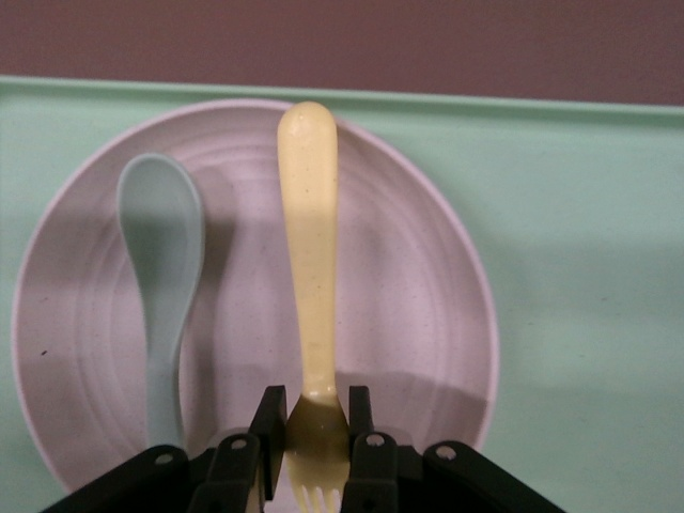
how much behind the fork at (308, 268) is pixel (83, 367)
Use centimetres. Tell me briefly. Relative to the camera, pixel (83, 367) is deeper than the fork at (308, 268) by 5.0 cm.
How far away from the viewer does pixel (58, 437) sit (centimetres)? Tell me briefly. From where the picture was taken, pixel (58, 437) is about 17.4 cm away.
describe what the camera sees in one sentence A black gripper is at a yellow fork over a pale pink plate that also has a grey-blue spoon on it, all on a light green tray.
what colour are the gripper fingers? The gripper fingers are black.
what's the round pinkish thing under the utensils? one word Plate
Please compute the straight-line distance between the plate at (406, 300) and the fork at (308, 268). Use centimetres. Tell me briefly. The real-world distance between the plate at (406, 300) and the fork at (308, 268) is approximately 6.2 cm.
